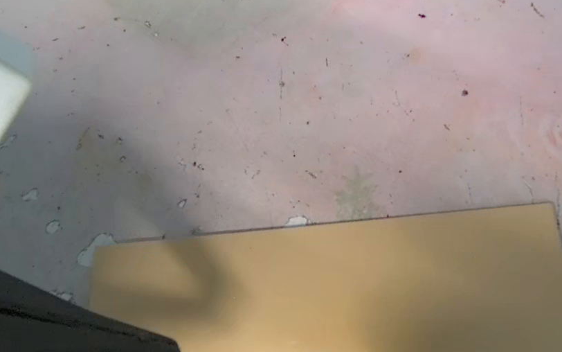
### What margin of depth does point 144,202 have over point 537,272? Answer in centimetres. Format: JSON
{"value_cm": 4.7}

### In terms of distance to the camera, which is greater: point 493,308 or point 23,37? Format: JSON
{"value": "point 23,37"}

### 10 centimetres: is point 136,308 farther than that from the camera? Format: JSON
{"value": true}

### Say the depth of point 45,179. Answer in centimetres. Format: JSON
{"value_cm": 26.5}

